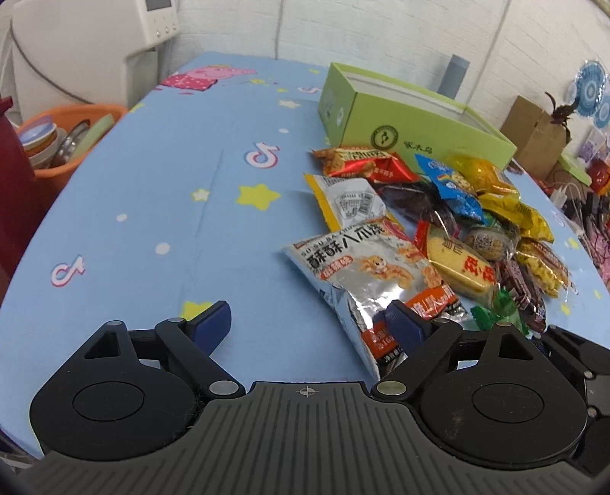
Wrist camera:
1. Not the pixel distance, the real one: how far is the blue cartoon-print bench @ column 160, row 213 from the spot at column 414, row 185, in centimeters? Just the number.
24.1
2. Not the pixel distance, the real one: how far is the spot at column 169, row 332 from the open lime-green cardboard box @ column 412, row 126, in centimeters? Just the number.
32.9
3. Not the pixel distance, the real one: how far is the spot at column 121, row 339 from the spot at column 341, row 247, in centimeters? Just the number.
14.2
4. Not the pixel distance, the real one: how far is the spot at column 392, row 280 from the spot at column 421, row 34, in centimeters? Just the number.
83.8
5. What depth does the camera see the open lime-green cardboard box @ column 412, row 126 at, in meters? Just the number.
0.310
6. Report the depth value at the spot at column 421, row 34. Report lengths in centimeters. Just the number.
63.9
